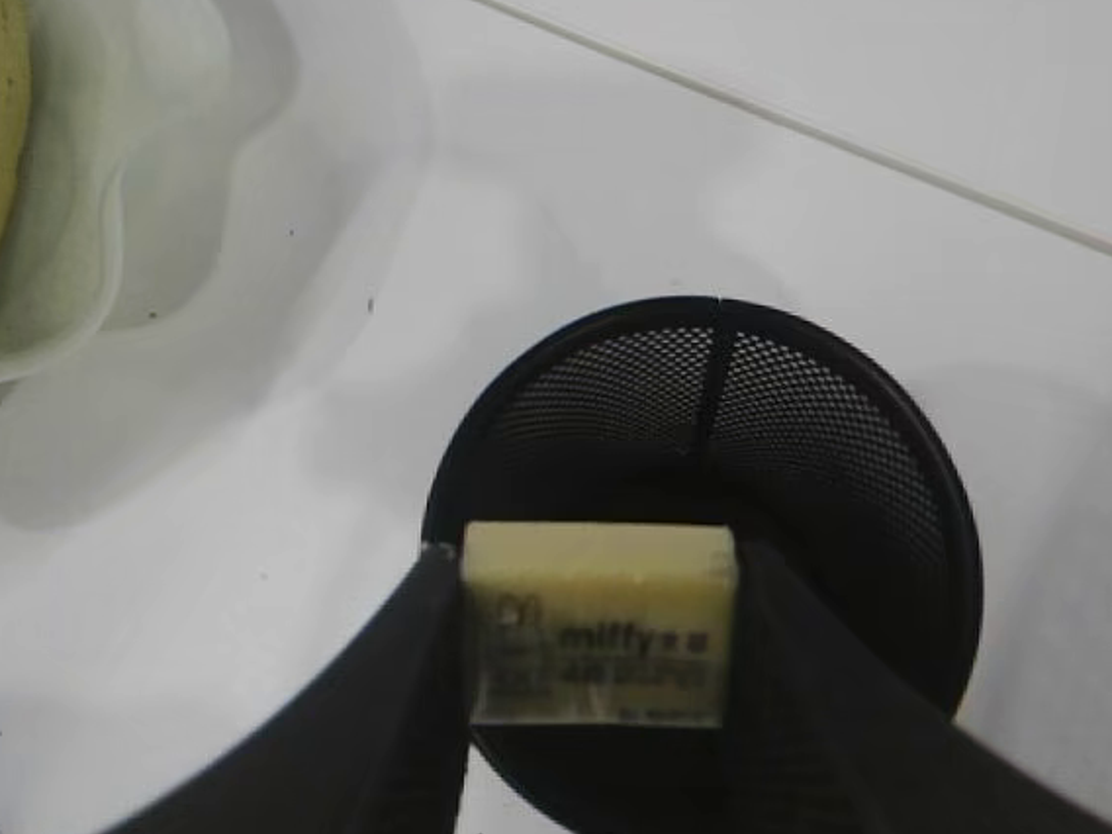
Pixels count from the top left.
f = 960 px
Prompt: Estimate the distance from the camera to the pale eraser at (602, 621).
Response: 106 millimeters.

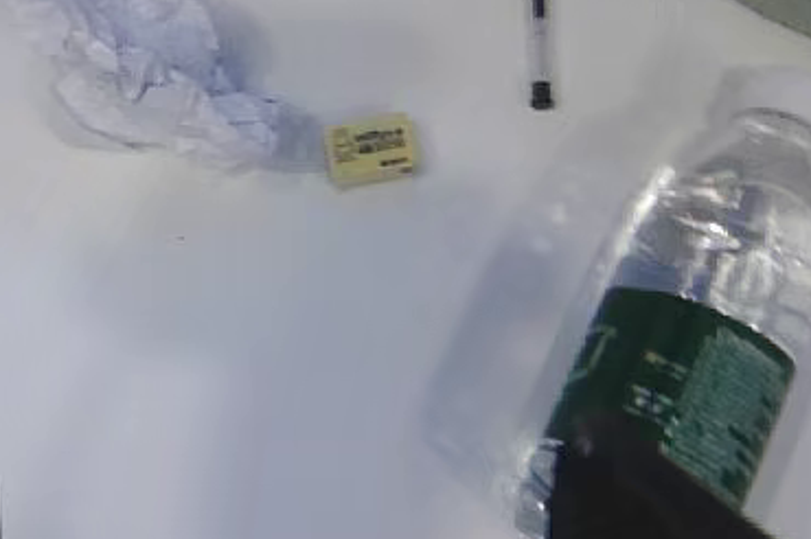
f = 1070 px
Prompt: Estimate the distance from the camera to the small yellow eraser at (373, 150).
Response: 393 millimeters.

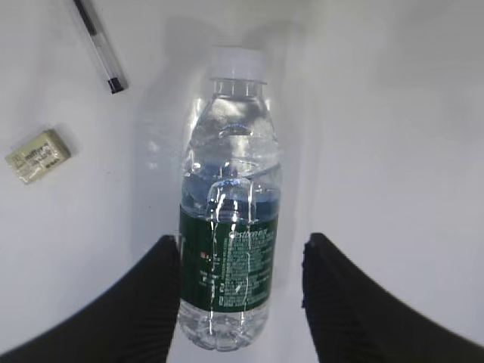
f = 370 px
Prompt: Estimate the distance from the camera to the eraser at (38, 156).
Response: 237 millimeters.

